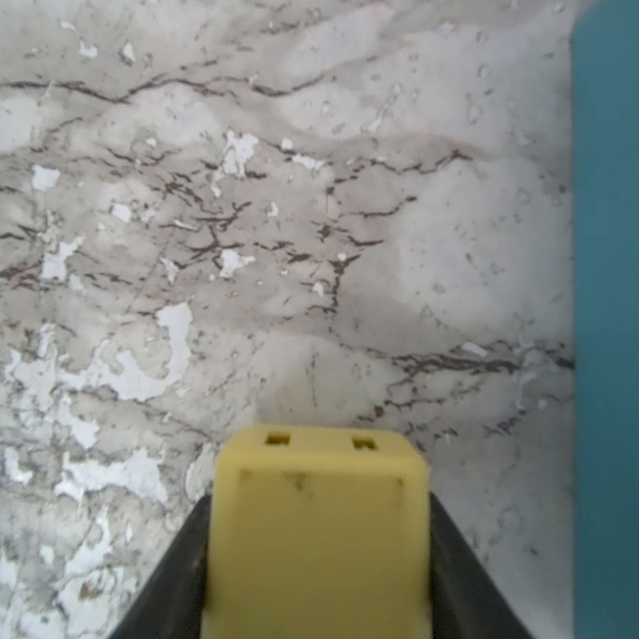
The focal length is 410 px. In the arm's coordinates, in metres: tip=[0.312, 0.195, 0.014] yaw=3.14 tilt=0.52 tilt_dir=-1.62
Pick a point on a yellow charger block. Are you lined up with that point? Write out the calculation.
Yellow charger block: at (317, 575)
Where the gripper would land: (308, 521)
Offset right in the image ≈ 0.000 m
Offset up in the image ≈ 0.003 m
Image right, in the arm's axes = (cos(yaw), sin(yaw)) = (cos(3.14), sin(3.14)) = (-1.000, 0.002)
Image up, in the arm's axes = (-sin(yaw), cos(yaw)) = (-0.002, -1.000)
Move = offset right × image right + offset up × image up = 0.000 × (-1.000, 0.002) + 0.003 × (-0.002, -1.000) = (0.000, -0.003) m
Goal = tip + move = (0.312, 0.195) + (0.000, -0.003) = (0.312, 0.192) m
Distance to move = √(0.000² + (-0.003)²) = 0.003 m
Lined up (within 0.02 m)? 0.003 < 0.02, so yes
